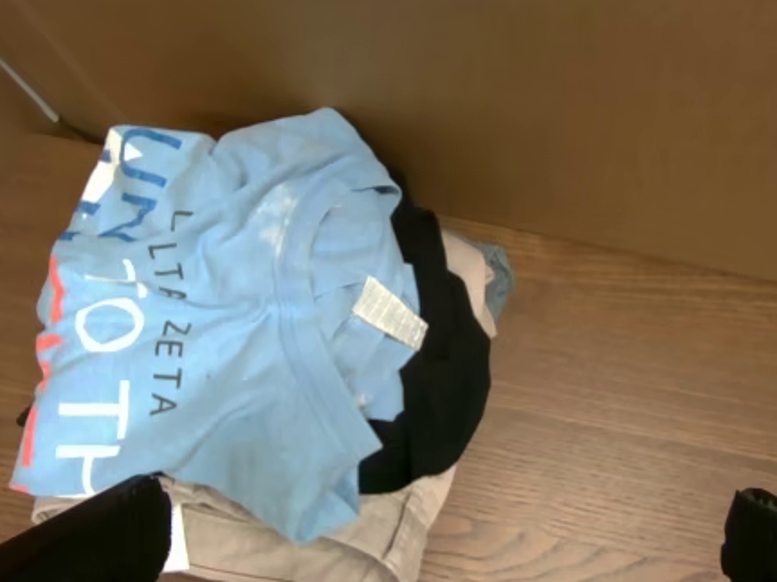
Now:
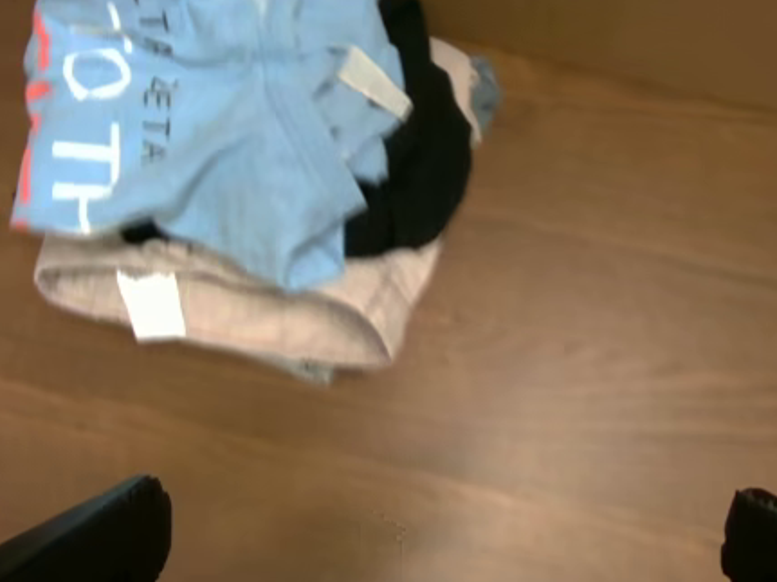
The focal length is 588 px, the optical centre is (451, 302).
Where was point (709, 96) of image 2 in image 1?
[723, 271]
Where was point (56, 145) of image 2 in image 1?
[63, 405]
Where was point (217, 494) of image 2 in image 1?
out of view
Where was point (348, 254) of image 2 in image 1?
[363, 492]
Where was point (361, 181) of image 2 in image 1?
[376, 423]
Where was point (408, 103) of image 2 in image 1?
[423, 327]
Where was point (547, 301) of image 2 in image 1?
[568, 501]
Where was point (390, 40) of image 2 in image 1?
[404, 258]
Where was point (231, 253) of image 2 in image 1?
[242, 502]
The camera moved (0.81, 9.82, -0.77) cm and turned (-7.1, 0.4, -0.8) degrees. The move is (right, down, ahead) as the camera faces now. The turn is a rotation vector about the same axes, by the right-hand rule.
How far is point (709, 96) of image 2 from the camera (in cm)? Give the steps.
In image 1: (723, 271)
Lens distortion: small
Without the rotation = (723, 271) rotated by (7.1, -0.4, 0.8) degrees = (723, 201)
Parallax in y = 201 − 96 = 105 px
Pixels from centre = 201 − 302 = -101 px
Depth = (focal length × move down − pixels from centre × move ahead) / parallax = (588 × 9.82 − (-101) × (-0.77)) / 105 = (5774.16 − 77.77) / 105 = 5696.39 / 105 = 54.3 cm
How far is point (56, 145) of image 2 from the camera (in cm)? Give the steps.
In image 1: (63, 405)
Lens distortion: small
Without the rotation = (63, 405) rotated by (7.1, -0.4, 0.8) degrees = (61, 326)
Parallax in y = 326 − 145 = 181 px
Pixels from centre = 326 − 302 = 24 px
Depth = (focal length × move down − pixels from centre × move ahead) / parallax = (588 × 9.82 − 24 × (-0.77)) / 181 = (5774.16 − (-18.48)) / 181 = 5792.64 / 181 = 32.0 cm
